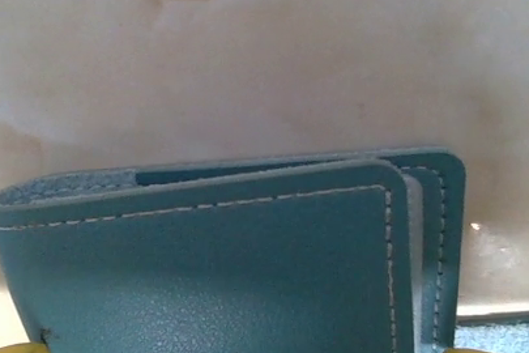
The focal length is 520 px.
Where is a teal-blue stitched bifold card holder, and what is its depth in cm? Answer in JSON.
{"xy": [244, 319], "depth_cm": 8.6}
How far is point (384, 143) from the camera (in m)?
0.091
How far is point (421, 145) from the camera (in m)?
0.091
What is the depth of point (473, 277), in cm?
10.2
